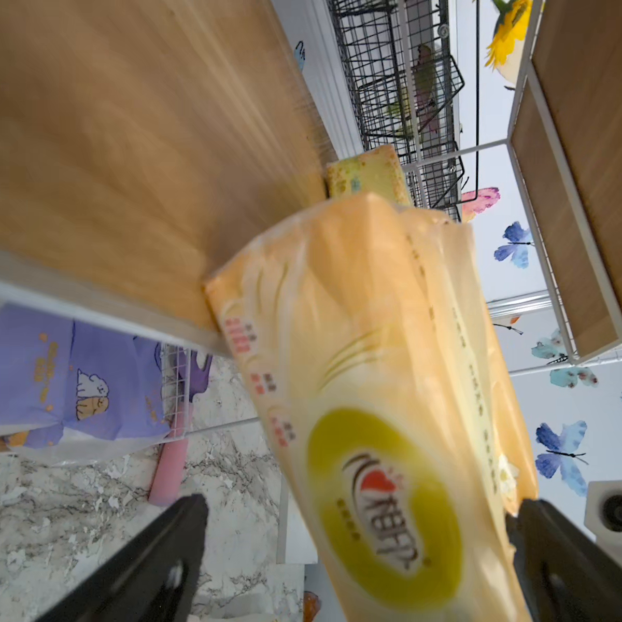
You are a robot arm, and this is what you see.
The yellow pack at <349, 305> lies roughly 2.3 in from the fingertips.
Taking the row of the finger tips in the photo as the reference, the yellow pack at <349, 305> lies above it.
